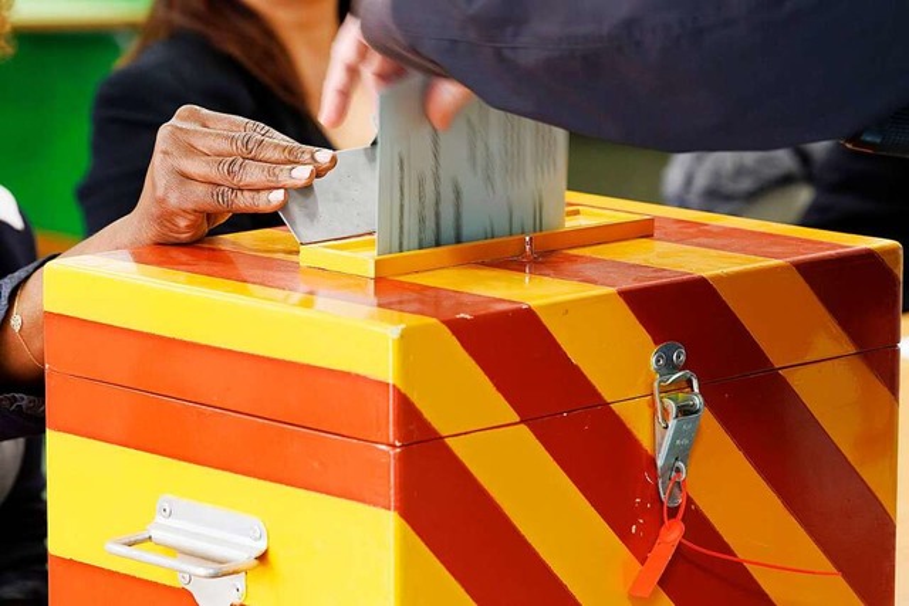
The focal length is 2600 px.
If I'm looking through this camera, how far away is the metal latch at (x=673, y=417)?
It's about 1.97 meters away.

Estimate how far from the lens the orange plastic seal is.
About 1.98 meters from the camera.

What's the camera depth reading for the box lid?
The depth is 1.86 meters.

